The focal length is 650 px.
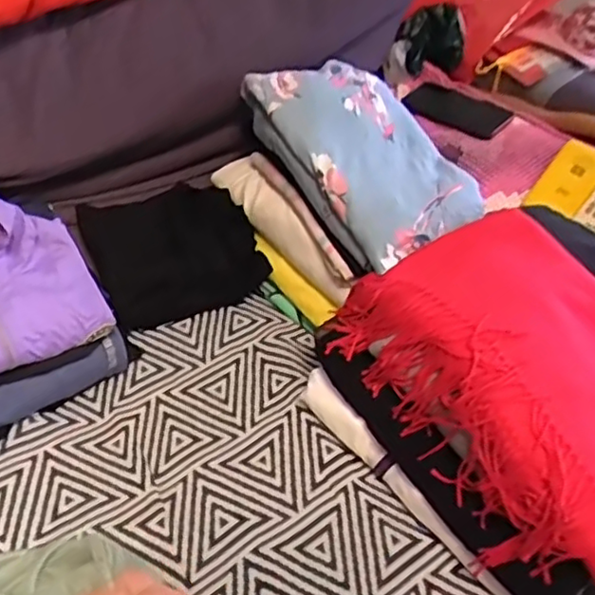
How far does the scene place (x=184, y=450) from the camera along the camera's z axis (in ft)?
2.345

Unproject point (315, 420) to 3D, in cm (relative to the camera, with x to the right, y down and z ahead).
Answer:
(1.9, 14.3, 74.5)

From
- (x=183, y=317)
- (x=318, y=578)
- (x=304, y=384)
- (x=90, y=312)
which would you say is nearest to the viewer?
(x=318, y=578)

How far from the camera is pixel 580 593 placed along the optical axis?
576mm

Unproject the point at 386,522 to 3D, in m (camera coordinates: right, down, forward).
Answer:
(0.090, 0.233, 0.675)

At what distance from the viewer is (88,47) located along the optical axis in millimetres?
758

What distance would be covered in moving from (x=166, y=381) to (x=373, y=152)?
0.363m

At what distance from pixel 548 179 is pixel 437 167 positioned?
0.213m

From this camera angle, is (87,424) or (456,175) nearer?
(87,424)

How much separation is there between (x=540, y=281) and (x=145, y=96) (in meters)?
0.502

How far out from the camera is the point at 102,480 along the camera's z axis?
26.01 inches

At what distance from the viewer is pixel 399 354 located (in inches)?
25.57

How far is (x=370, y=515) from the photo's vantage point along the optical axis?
0.677 metres

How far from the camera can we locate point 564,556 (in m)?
0.557

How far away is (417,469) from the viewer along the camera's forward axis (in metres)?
0.656

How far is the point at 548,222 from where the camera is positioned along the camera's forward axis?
2.639 ft

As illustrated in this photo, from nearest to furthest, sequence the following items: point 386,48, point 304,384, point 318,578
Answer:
1. point 318,578
2. point 304,384
3. point 386,48

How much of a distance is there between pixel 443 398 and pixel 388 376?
6.3 cm

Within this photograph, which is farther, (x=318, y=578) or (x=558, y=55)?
(x=558, y=55)

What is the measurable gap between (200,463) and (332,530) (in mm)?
159

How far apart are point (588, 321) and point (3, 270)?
59.9cm

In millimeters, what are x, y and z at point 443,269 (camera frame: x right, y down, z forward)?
(145, -26, 682)

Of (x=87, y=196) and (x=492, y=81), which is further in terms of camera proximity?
(x=492, y=81)
